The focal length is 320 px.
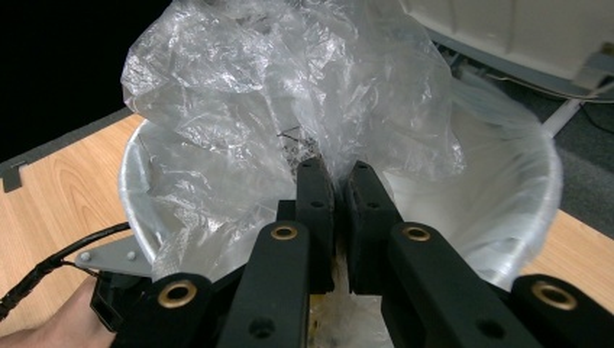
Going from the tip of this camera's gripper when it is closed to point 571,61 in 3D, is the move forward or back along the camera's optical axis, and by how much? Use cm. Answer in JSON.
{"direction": "forward", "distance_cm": 2.4}

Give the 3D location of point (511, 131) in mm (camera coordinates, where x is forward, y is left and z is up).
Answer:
(173, -113, 23)

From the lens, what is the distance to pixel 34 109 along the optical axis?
0.791m

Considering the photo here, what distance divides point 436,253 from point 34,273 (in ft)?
1.036

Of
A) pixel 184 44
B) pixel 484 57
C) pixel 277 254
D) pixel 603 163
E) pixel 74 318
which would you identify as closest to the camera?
pixel 277 254

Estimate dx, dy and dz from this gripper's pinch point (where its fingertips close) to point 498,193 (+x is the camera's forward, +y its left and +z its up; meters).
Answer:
(0.056, -0.095, -0.004)

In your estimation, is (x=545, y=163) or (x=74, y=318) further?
(x=74, y=318)

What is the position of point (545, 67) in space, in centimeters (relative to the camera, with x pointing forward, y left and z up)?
(15.4, -11.8, 5.2)

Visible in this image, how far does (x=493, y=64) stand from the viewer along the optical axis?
0.175 m

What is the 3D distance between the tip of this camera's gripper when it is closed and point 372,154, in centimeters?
2.1

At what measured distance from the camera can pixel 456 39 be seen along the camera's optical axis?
0.605 ft

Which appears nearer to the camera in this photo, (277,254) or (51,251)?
(277,254)

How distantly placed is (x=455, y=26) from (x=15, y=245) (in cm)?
52.5

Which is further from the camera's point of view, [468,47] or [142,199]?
[468,47]

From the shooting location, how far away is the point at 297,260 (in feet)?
0.203

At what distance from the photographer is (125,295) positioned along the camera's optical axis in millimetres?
250

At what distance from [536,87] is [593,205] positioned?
1362 mm

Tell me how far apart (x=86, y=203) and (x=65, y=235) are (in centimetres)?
4.8

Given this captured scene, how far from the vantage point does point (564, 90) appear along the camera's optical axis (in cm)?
15.0

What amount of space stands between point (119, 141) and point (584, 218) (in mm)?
1451

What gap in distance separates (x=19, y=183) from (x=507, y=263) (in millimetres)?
592

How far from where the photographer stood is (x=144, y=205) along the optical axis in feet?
0.425

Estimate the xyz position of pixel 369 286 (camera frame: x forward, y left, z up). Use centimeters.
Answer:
(7.8, -1.6, -2.8)

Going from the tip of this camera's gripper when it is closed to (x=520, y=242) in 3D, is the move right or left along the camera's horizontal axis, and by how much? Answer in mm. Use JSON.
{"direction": "right", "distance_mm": 77}

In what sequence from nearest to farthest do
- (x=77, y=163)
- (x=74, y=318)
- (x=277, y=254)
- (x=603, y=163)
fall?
(x=277, y=254), (x=74, y=318), (x=77, y=163), (x=603, y=163)

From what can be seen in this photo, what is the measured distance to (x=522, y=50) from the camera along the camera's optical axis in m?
0.156

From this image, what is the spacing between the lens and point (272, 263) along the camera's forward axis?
61mm
